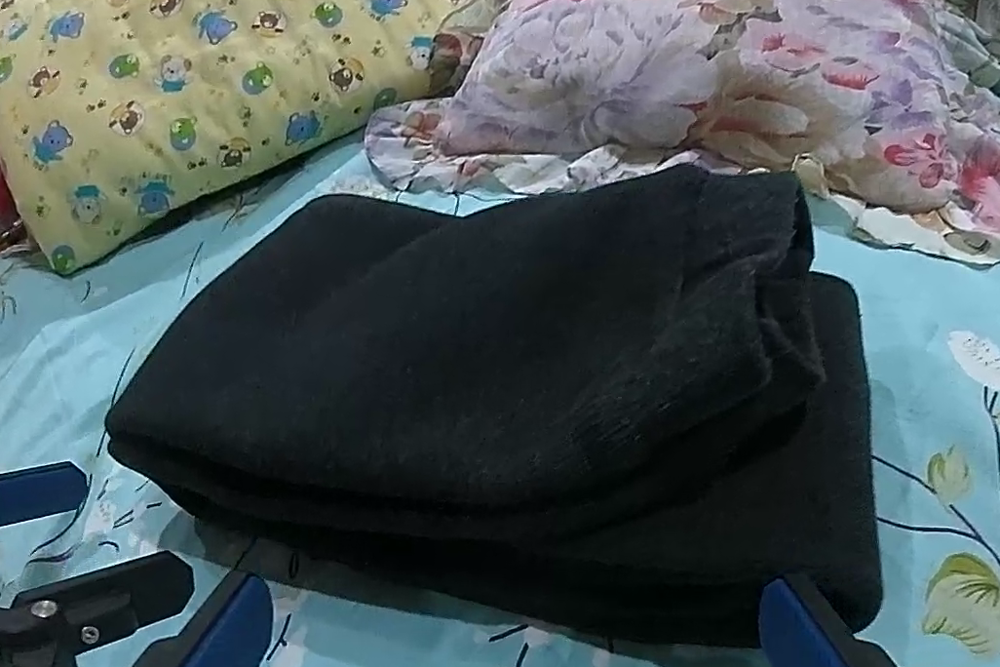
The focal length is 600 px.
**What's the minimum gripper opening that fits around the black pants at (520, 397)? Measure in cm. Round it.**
12 cm

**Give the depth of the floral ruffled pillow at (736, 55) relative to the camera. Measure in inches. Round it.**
12 in

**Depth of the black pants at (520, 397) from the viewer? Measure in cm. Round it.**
15 cm

